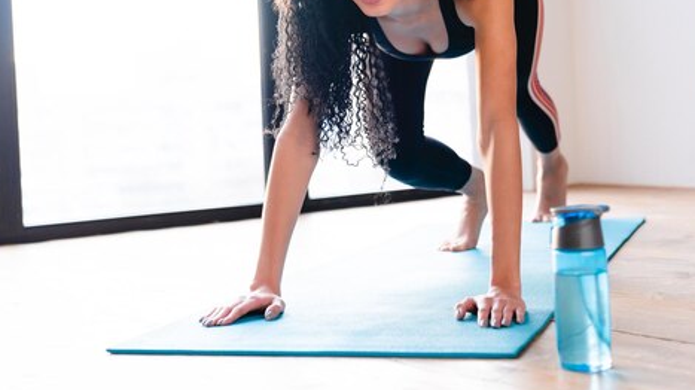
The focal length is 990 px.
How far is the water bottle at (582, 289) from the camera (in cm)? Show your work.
Edges: (579, 205), (584, 373)
True size ≈ 21.6 cm
Size in pixels = sqrt((584 - 579)^2 + (373 - 205)^2) = 168 px
Distance = focal length * true size / size in pixels = 990 * 21.6 / 168 = 127.3 cm
